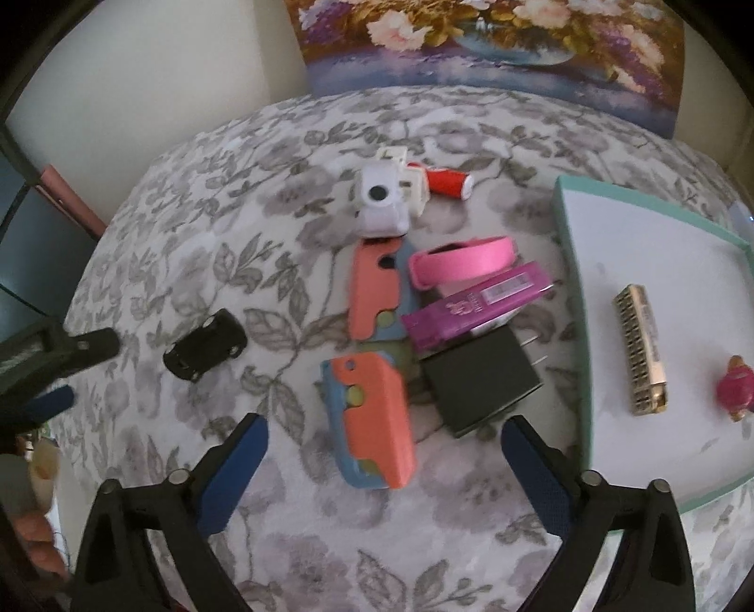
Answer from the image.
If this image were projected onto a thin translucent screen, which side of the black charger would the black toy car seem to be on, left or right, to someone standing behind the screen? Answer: right
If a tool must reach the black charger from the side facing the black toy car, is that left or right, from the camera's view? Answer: left
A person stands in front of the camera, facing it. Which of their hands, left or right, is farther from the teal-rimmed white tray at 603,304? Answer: right
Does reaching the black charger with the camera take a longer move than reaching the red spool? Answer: no
